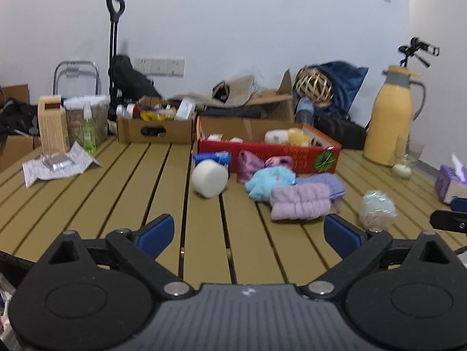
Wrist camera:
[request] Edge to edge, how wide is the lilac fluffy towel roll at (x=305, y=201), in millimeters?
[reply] Roughly 54 millimeters.
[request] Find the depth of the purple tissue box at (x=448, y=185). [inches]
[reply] It's roughly 17.7 inches from the lens.
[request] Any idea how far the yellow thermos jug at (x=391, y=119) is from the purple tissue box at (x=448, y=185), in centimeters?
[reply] It's about 27.1 centimeters.
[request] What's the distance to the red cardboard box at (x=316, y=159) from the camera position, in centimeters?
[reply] 54.7 centimeters, roughly.
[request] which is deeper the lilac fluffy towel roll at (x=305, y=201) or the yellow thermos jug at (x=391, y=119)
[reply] That would be the yellow thermos jug.
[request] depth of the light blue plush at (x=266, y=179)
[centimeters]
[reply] 41.9 centimeters or so.
